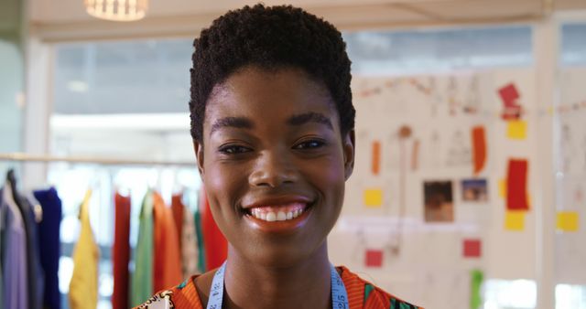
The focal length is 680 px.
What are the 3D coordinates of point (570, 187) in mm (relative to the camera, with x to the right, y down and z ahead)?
(1256, 151, 3076)

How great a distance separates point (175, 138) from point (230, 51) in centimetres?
271

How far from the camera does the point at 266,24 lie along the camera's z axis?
988 millimetres

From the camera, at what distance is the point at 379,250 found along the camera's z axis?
323 centimetres

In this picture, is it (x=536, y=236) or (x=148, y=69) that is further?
(x=148, y=69)

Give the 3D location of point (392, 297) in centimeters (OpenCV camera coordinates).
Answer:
(16, 24, 113)

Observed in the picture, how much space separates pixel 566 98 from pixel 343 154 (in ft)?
7.68

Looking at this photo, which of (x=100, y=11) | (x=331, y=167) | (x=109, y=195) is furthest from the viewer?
(x=109, y=195)

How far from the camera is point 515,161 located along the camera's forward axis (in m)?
3.09

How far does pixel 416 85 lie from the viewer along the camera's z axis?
10.7 ft

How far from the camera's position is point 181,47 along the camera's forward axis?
3693 mm

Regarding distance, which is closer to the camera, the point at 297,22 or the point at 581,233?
the point at 297,22

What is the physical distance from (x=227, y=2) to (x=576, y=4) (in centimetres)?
165

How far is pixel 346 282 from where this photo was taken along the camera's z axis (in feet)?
3.65

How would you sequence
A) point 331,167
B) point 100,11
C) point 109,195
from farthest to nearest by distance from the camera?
point 109,195
point 100,11
point 331,167

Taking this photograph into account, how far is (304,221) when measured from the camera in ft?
3.13

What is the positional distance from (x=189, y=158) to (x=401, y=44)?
4.10 feet

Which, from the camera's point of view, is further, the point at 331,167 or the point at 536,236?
the point at 536,236

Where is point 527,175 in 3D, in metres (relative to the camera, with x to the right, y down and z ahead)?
(1.06, 0.10, 3.07)

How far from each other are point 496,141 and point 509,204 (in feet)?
0.96

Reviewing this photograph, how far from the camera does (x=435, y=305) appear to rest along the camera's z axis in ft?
10.4

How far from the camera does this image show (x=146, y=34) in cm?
360

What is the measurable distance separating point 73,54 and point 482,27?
7.45 feet
